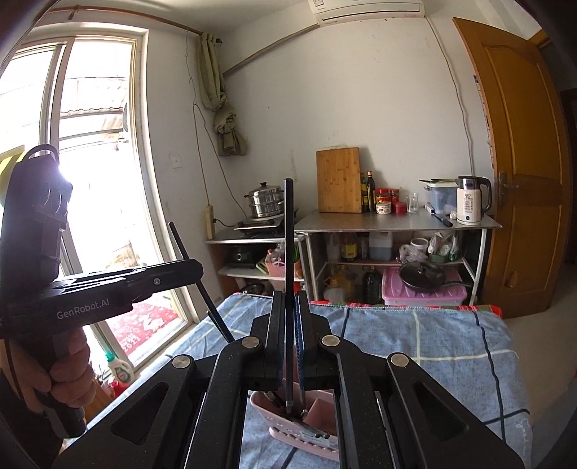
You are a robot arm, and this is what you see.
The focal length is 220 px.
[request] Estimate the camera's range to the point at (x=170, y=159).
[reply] 121.1 cm
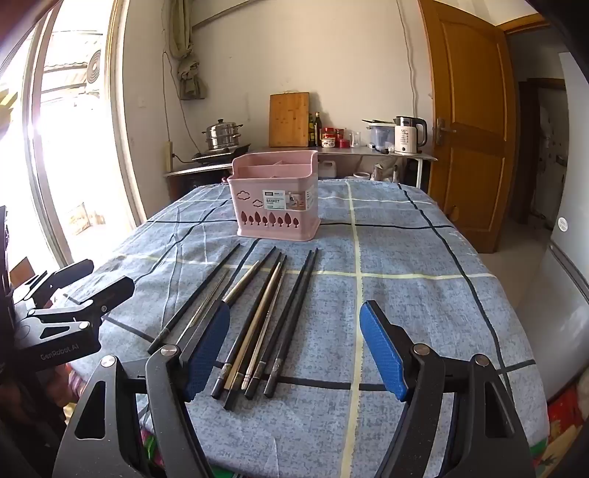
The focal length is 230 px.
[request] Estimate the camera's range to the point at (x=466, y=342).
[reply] 16.9 cm
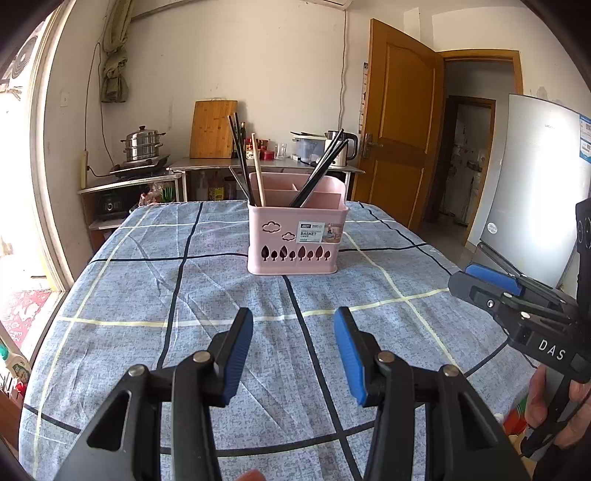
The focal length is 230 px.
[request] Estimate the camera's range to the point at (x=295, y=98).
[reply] 141.8 cm
